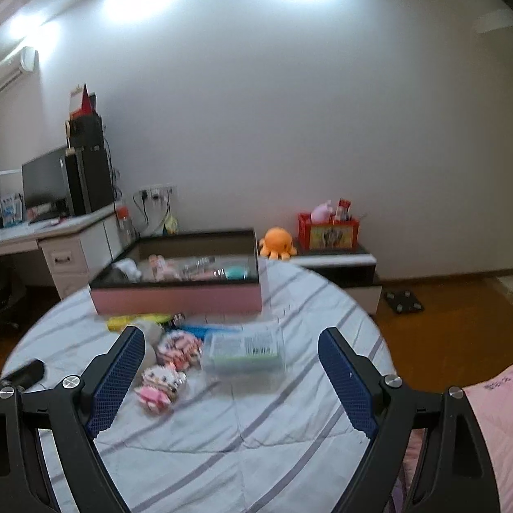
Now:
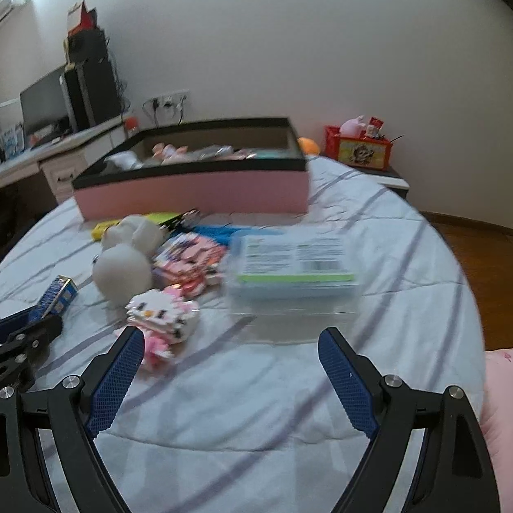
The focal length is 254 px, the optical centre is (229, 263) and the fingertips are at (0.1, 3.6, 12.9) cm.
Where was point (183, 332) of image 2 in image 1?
[177, 390]
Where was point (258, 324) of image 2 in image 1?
[222, 385]
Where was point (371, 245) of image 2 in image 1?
[303, 332]
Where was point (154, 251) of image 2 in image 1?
[157, 343]
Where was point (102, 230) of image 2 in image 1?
[116, 323]
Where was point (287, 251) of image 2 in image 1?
[238, 343]
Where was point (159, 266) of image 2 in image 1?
[161, 352]
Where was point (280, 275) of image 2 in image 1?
[235, 357]
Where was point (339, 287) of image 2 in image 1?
[271, 363]
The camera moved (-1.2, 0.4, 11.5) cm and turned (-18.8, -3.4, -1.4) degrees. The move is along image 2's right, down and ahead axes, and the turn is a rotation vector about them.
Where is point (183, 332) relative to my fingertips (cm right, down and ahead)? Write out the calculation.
Match in image 1: (177, 390)
Lens distortion: too large to triangulate
Depth by eye ≈ 14.4 cm
Right of the camera ≈ -2.7 cm
Down from the camera ≈ 4.1 cm
Offset = (right, down, depth) − fingertips = (-2.7, 4.1, 14.4) − (0.1, 3.6, 12.9) = (-2.8, 0.5, 1.5) cm
Between the fingers? maybe
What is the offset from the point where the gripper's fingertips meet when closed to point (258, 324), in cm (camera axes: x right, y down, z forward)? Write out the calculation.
Match in image 1: (222, 385)
Lens distortion: too large to triangulate
Depth by eye ≈ 15.8 cm
Right of the camera = (x − centre x) × depth / focal length = (258 − 229) × 15.8 / 254 = 1.8 cm
Down from the camera = (y − centre y) × depth / focal length = (324 − 263) × 15.8 / 254 = 3.8 cm
Offset = (right, down, depth) − fingertips = (1.8, 3.8, 15.8) − (0.1, 3.6, 12.9) = (1.7, 0.2, 2.9) cm
Between the fingers? no
